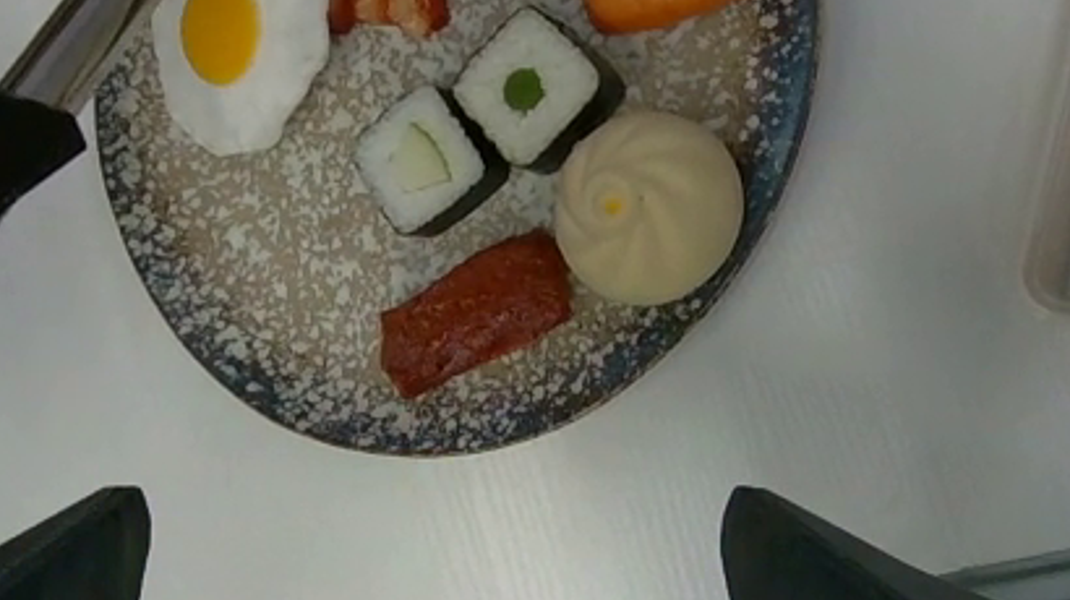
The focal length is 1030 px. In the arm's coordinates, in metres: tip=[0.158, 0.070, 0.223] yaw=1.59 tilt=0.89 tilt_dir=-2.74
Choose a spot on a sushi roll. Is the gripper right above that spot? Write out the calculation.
Sushi roll: pixel (533, 90)
Where the gripper would land: (705, 399)
Gap right in the image ≈ -0.049 m
Gap up in the image ≈ 0.101 m
Image right, in the arm's axes = (cos(yaw), sin(yaw)) = (cos(1.59), sin(1.59)) = (-0.019, 1.000)
Image up, in the arm's axes = (-sin(yaw), cos(yaw)) = (-1.000, -0.019)
Move = gap right × image right + gap up × image up = -0.049 × (-0.019, 1.000) + 0.101 × (-1.000, -0.019) = (-0.100, -0.051) m
Goal = tip + move = (0.158, 0.070) + (-0.100, -0.051) = (0.058, 0.019) m
Length of the move = √((-0.100)² + (-0.051)²) = 0.112 m
Lined up (within 0.02 m)? 0.112 ≥ 0.02, so no
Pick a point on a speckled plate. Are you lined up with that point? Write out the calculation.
Speckled plate: pixel (267, 259)
Where the gripper would land: (705, 399)
Gap right in the image ≈ -0.165 m
Gap up in the image ≈ 0.050 m
Image right, in the arm's axes = (cos(yaw), sin(yaw)) = (cos(1.59), sin(1.59)) = (-0.019, 1.000)
Image up, in the arm's axes = (-sin(yaw), cos(yaw)) = (-1.000, -0.019)
Move = gap right × image right + gap up × image up = -0.165 × (-0.019, 1.000) + 0.050 × (-1.000, -0.019) = (-0.047, -0.166) m
Goal = tip + move = (0.158, 0.070) + (-0.047, -0.166) = (0.111, -0.096) m
Length of the move = √((-0.047)² + (-0.166)²) = 0.173 m
Lined up (within 0.02 m)? 0.173 ≥ 0.02, so no
